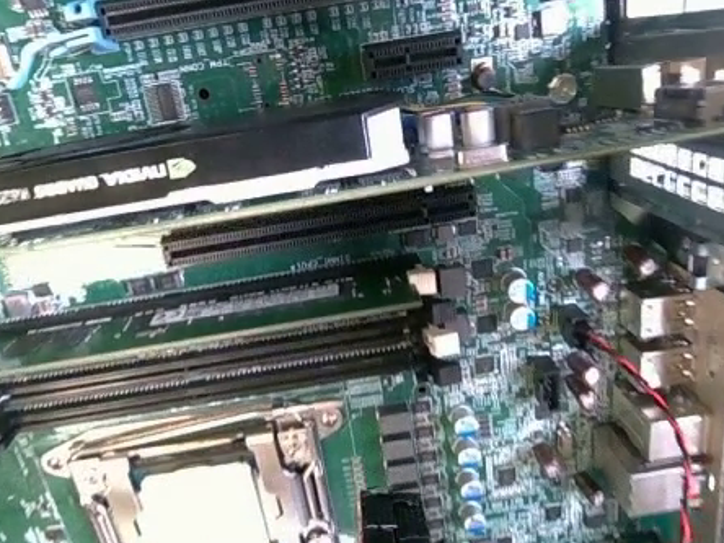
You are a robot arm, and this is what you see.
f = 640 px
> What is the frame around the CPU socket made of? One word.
Metal
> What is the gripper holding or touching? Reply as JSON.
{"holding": null, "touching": null}
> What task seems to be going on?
Computer assembly or repair
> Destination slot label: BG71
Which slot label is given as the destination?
The destination slot label is BG71.
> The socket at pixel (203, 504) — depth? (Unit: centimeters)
21.0 centimeters.
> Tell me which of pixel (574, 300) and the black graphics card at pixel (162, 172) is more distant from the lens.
Pixel (574, 300).
